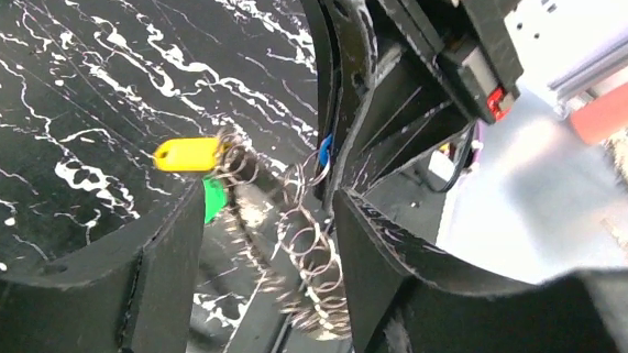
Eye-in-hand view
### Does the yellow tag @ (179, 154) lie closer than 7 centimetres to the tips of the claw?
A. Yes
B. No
B

